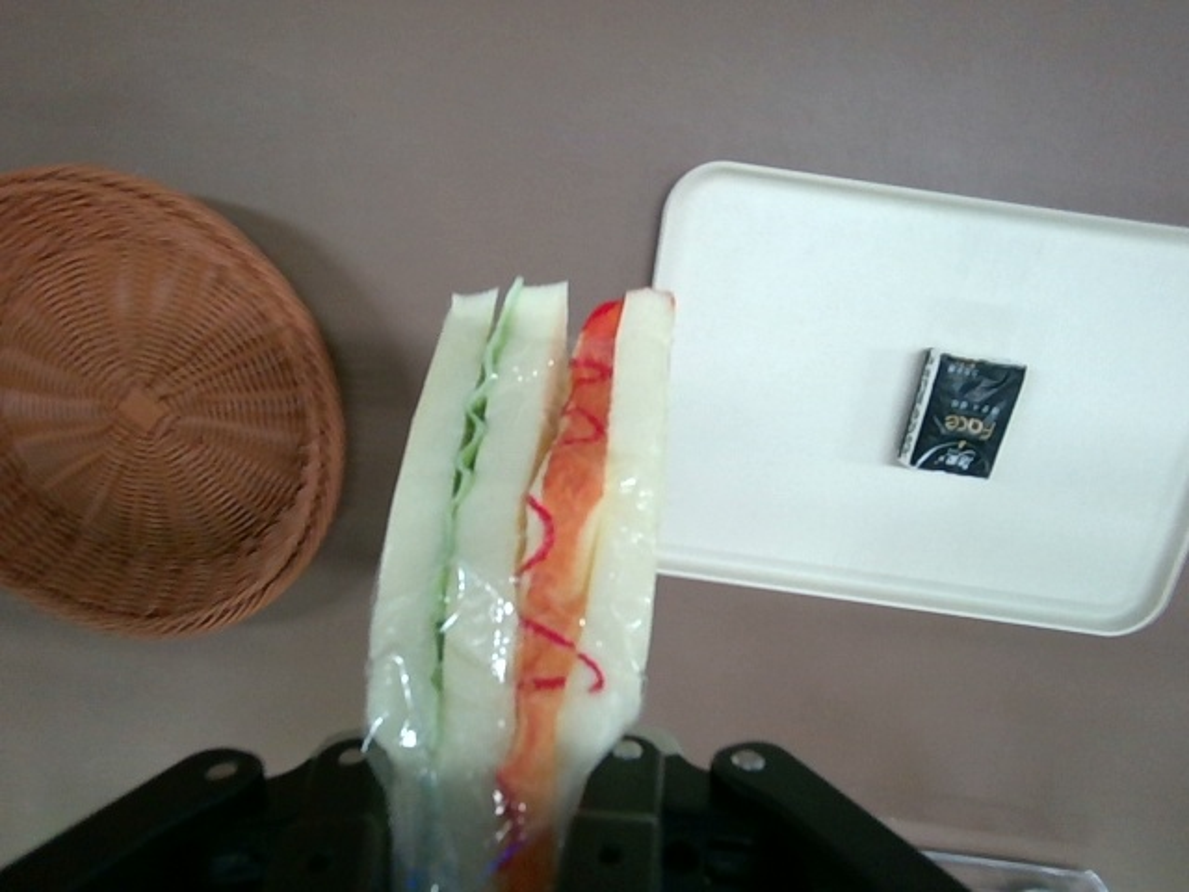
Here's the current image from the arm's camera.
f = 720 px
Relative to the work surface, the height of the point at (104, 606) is 4cm.
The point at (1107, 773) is 0cm above the work surface.
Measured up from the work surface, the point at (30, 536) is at 3cm.
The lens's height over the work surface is 47cm.
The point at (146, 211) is 5cm above the work surface.
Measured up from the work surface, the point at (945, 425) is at 3cm.
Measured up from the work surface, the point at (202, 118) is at 0cm.
